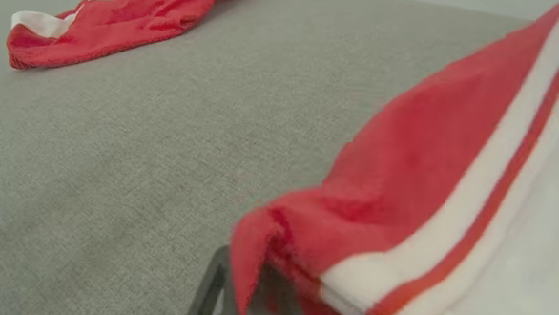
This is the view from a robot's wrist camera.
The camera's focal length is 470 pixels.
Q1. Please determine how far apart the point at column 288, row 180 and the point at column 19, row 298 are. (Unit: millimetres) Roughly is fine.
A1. The point at column 19, row 298 lies at a distance from the point at column 288, row 180 of about 142 mm.

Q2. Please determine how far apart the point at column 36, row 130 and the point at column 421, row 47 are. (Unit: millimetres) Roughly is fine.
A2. The point at column 421, row 47 lies at a distance from the point at column 36, row 130 of about 277 mm.

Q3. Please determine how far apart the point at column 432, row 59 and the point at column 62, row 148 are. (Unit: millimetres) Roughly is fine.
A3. The point at column 62, row 148 lies at a distance from the point at column 432, row 59 of about 247 mm.

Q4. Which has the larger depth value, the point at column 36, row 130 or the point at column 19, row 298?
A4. Of the point at column 36, row 130 and the point at column 19, row 298, the one farther from the camera is the point at column 36, row 130.

